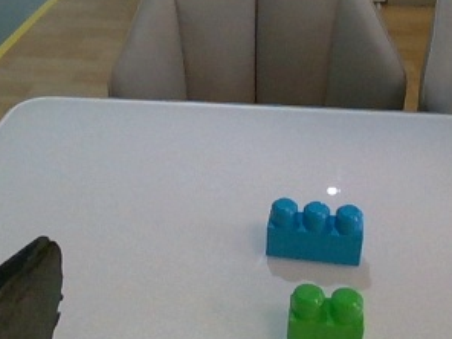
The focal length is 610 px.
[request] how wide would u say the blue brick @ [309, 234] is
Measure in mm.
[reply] 60 mm.
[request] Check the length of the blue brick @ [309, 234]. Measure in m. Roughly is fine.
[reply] 0.09 m.
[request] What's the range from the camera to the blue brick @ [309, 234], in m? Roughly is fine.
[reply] 0.60 m.
